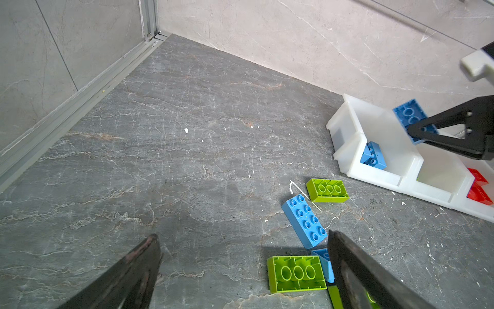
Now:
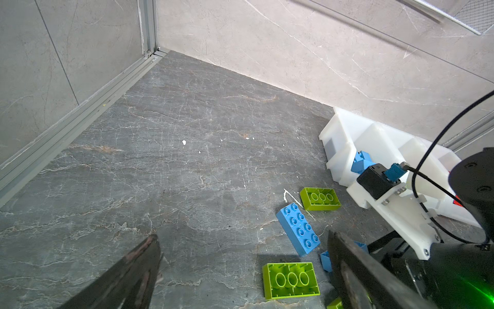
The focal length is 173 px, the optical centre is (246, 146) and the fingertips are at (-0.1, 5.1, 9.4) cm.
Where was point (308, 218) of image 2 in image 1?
[314, 210]
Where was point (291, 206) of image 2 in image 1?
[297, 198]
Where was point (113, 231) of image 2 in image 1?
[114, 221]
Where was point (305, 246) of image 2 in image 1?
[312, 239]
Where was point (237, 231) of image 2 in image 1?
[241, 222]
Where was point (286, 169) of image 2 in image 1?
[292, 160]
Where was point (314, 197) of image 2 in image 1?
[321, 189]
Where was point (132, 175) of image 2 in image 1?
[133, 164]
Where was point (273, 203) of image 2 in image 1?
[278, 194]
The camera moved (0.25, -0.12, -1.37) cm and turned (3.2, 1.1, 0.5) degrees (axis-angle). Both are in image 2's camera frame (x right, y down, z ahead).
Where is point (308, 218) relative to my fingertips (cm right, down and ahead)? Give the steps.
Match in image 1: (314, 210)
Lens distortion: small
With the camera's turn undone = (314, 210) rotated by (-3.2, -1.1, -0.5) degrees = (312, 220)
Shift in x = 312 − 308 = 4 px, too small to triangulate
Estimated depth ≈ 29.4 cm
Right of the camera ≈ 10.5 cm
Down from the camera ≈ 11.5 cm
Offset = (right, down, depth) − fingertips = (10.5, 11.5, 29.4) − (-0.1, 5.1, 9.4) = (10.6, 6.4, 20.0) cm
Would closing now pinch that exact spot? no
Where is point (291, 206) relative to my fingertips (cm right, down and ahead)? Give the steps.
Match in image 1: (297, 198)
Lens distortion: small
With the camera's turn undone = (297, 198) rotated by (-3.2, -1.1, -0.5) degrees = (295, 208)
Shift in x = 295 − 291 = 4 px, too small to triangulate
Estimated depth ≈ 27.5 cm
Right of the camera ≈ 7.1 cm
Down from the camera ≈ 9.0 cm
Offset = (right, down, depth) − fingertips = (7.1, 9.0, 27.5) − (-0.1, 5.1, 9.4) = (7.2, 3.9, 18.1) cm
Would closing now pinch that exact spot? no
